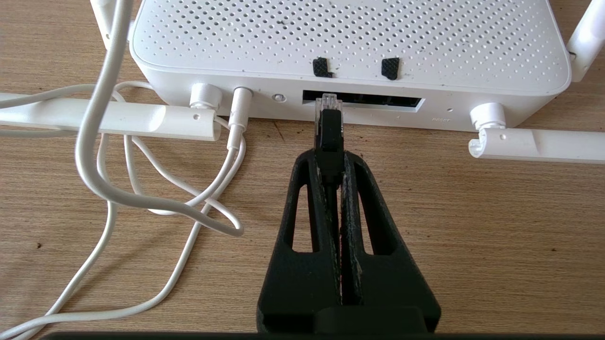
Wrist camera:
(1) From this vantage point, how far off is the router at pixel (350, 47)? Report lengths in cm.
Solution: Approx. 14.3 cm
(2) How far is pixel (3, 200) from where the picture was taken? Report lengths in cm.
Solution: Approx. 14.8 cm
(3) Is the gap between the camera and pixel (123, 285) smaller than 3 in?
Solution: No
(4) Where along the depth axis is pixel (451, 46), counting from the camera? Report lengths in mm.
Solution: Approx. 145 mm
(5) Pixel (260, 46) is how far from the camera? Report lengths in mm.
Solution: Approx. 141 mm
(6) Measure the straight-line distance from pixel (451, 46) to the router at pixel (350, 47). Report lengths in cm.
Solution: Approx. 4.9 cm
